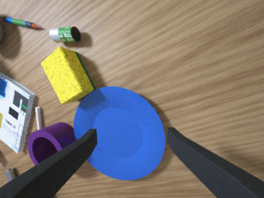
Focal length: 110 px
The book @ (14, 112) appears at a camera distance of 29.5 cm.
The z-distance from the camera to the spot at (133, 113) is 20.8 cm.
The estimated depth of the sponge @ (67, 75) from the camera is 19.4 cm.
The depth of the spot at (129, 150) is 22.5 cm.
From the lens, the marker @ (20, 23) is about 24.3 cm away.
